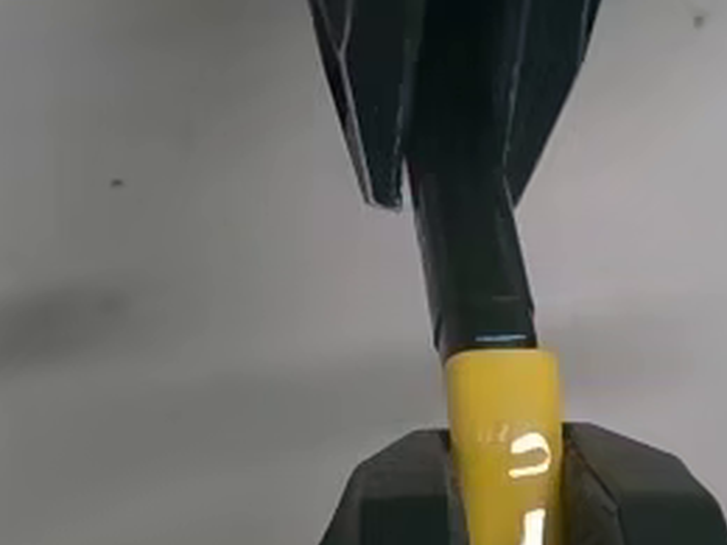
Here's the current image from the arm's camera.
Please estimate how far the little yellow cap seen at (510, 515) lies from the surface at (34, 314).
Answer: 0.140 m
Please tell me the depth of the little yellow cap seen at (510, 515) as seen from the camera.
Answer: 0.088 m
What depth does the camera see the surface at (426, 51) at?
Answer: 0.115 m
